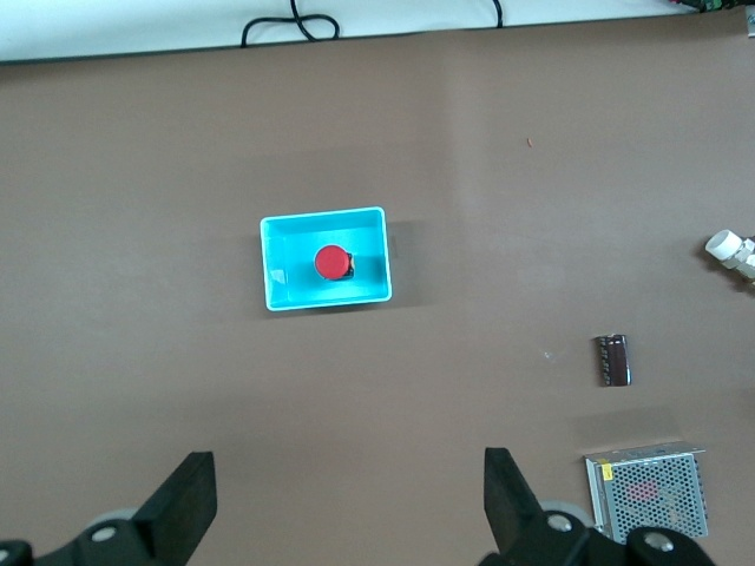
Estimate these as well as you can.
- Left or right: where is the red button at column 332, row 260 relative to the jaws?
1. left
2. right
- 1.
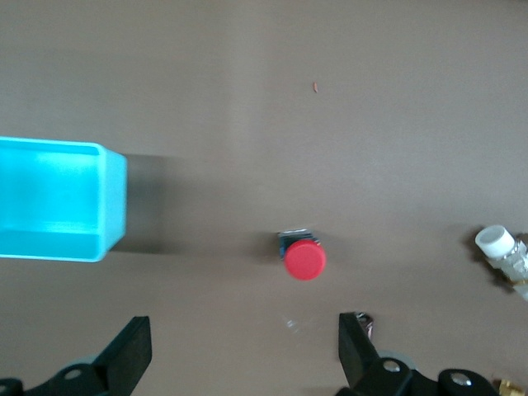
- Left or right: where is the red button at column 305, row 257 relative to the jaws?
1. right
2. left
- 1.
